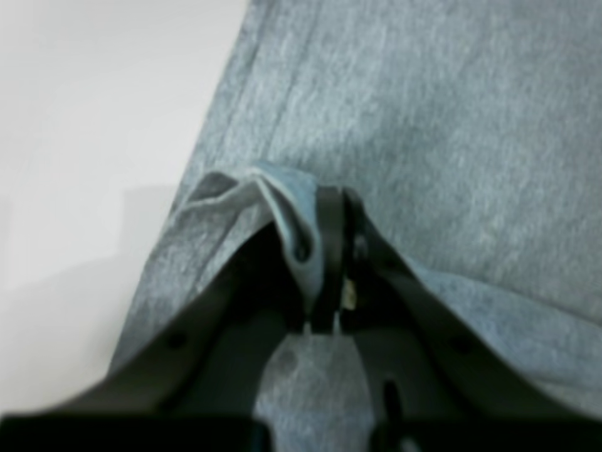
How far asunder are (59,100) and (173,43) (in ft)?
0.165

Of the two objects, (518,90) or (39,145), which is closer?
(39,145)

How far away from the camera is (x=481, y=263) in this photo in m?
0.195

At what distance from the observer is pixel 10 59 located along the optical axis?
13.5 centimetres

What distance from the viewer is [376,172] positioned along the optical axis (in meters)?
0.173

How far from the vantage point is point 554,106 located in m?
0.213

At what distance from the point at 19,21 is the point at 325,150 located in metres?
0.128

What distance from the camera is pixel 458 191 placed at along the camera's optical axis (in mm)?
189

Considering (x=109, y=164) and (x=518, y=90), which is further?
(x=518, y=90)

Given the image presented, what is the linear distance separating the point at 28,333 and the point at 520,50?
0.964 feet

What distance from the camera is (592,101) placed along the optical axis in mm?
227

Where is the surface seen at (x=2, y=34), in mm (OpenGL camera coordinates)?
(-110, 71, -133)

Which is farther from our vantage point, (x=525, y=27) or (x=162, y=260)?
(x=525, y=27)

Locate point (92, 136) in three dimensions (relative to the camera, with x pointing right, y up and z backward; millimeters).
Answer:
(-84, 36, -144)

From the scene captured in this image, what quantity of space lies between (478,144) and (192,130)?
157 mm

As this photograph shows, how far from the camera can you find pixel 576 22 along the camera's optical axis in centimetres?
21.8

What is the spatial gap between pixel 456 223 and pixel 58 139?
7.59 inches

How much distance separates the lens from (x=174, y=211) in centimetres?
15.0

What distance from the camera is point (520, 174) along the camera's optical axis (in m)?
0.204

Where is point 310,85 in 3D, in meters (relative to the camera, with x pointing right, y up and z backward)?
(0.005, 0.067, -0.163)

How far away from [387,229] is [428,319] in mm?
111
